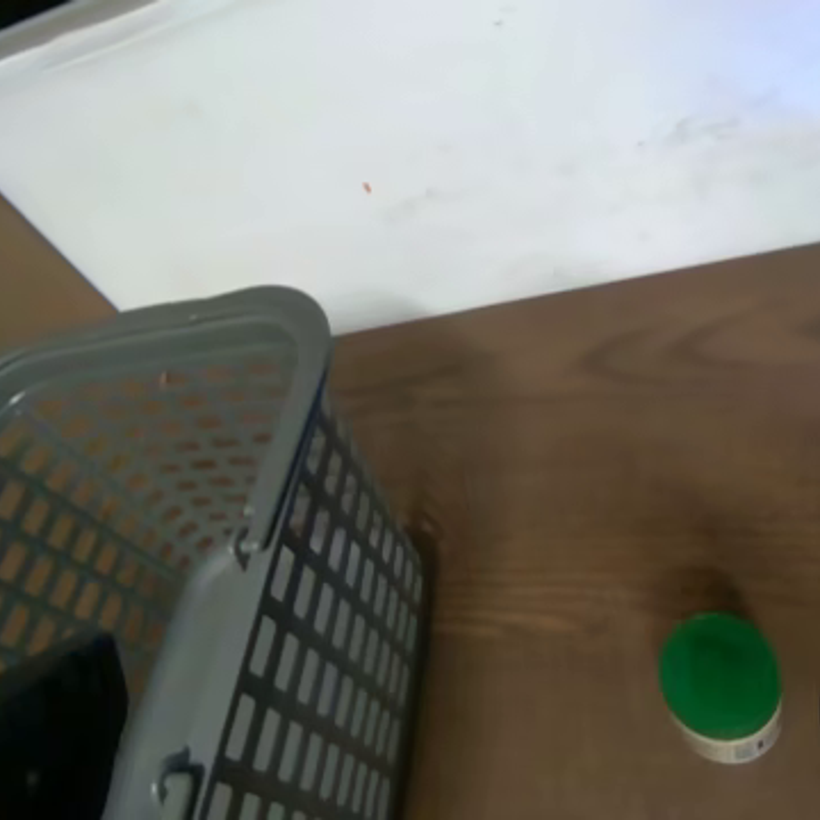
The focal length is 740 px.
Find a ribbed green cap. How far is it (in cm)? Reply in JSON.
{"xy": [718, 659], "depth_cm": 41.5}
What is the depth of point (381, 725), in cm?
46.3
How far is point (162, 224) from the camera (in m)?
0.73
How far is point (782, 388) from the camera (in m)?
0.60
